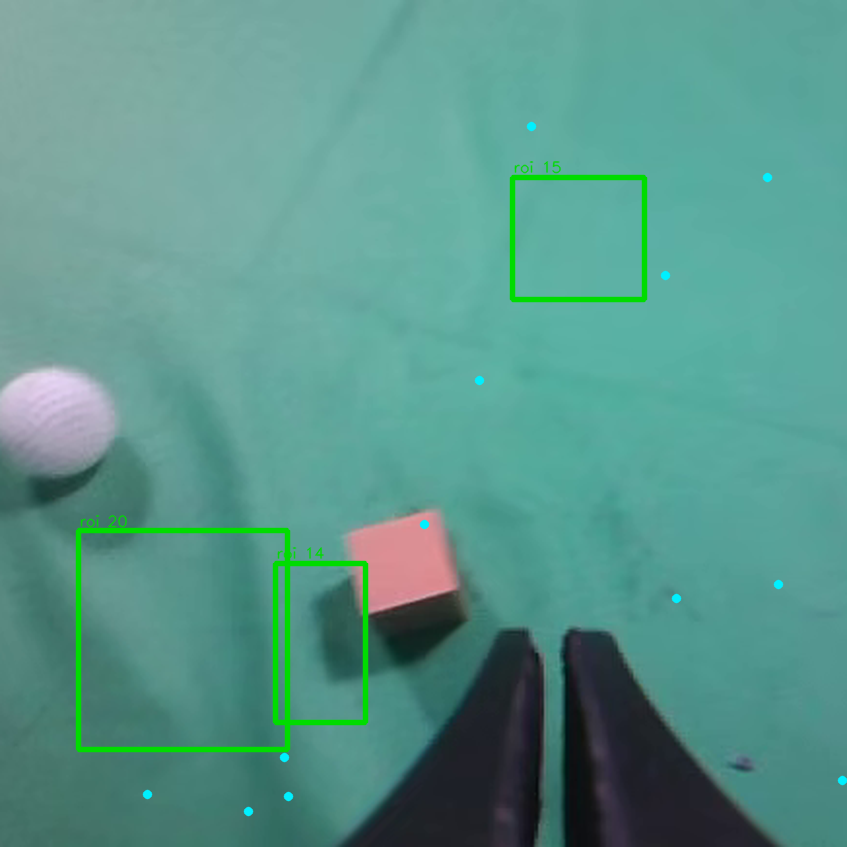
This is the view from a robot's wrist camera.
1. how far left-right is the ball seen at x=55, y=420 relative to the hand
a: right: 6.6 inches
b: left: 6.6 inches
b: left: 6.6 inches
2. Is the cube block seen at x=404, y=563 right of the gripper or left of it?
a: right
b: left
b: left
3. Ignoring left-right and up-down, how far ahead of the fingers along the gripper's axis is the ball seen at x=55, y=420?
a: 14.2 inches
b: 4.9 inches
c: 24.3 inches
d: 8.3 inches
d: 8.3 inches
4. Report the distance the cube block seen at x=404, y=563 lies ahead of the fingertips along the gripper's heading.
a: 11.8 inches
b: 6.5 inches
b: 6.5 inches
